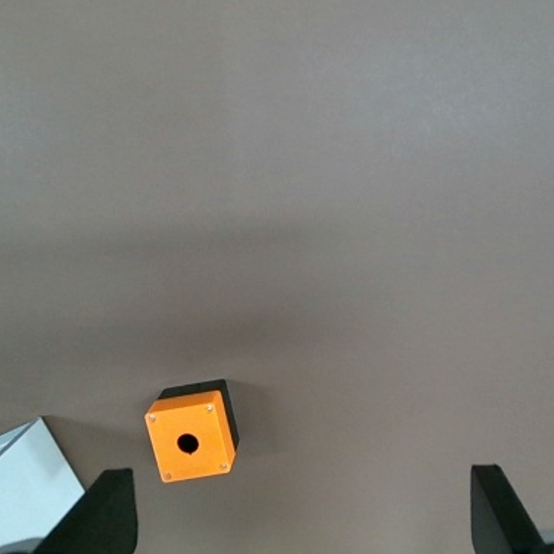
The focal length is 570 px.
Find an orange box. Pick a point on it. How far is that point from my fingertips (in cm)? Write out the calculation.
Where the fingertips would meet: at (303, 476), depth ≈ 16.4 cm
Orange box: at (192, 422), depth ≈ 56.7 cm
Ahead = object depth − fingertip depth = 56.7 − 16.4 = 40.3 cm
Right of the fingertips ≈ -13.7 cm
Down from the fingertips ≈ 9.3 cm
Total distance = √(ahead² + right² + down²) = √(40.3² + (-13.7)² + 9.3²) = 43.6 cm
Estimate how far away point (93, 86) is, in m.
0.559
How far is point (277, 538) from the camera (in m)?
0.663
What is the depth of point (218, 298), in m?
0.603
